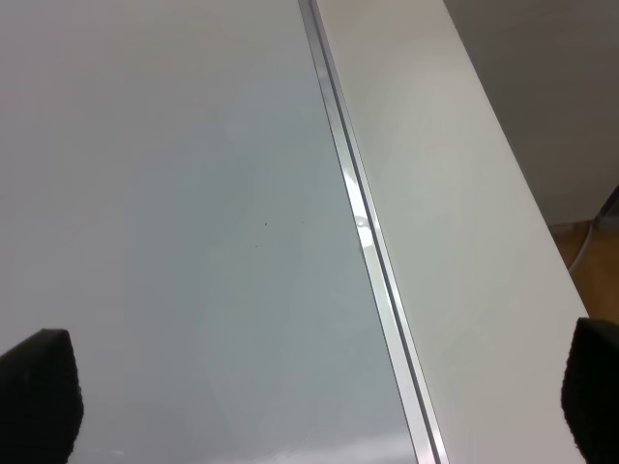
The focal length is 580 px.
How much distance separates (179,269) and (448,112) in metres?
0.254

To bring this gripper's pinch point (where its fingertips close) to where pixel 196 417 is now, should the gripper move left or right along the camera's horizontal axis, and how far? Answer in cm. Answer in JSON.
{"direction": "left", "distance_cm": 6.7}

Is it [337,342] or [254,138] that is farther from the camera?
[254,138]

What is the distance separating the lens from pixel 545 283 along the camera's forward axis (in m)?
0.385

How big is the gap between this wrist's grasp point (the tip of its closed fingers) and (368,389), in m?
0.230

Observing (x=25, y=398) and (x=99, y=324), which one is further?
(x=99, y=324)

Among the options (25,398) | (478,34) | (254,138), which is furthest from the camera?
(478,34)

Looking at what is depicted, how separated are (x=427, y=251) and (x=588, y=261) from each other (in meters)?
0.898

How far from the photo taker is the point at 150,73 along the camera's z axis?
1.670 feet

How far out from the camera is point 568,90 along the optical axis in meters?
0.841

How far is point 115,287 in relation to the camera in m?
0.380

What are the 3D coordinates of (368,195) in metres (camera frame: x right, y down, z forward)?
(0.045, -0.029, 0.427)

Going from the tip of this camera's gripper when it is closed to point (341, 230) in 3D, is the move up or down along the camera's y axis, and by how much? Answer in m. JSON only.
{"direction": "up", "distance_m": 0.034}

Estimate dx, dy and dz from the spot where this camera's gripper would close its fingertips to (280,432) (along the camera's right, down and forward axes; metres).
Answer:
(-0.020, 0.079, 0.205)

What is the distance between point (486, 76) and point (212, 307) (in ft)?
1.936

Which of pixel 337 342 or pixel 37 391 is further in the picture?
pixel 337 342

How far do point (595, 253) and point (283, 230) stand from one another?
0.965 metres

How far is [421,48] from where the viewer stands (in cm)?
53.1

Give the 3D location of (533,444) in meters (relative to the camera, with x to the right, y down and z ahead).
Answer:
(0.124, 0.114, 0.323)

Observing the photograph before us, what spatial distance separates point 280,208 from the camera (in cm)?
42.1

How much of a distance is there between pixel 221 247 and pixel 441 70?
0.261 meters

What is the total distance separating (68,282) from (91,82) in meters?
0.202

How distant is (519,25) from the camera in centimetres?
73.5

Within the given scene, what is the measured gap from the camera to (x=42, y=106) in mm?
483

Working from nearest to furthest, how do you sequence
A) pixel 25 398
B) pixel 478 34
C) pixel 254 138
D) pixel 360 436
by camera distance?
pixel 25 398, pixel 360 436, pixel 254 138, pixel 478 34

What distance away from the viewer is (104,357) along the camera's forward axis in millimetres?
352

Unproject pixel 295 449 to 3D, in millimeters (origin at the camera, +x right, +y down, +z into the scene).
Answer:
(-6, 116, 320)
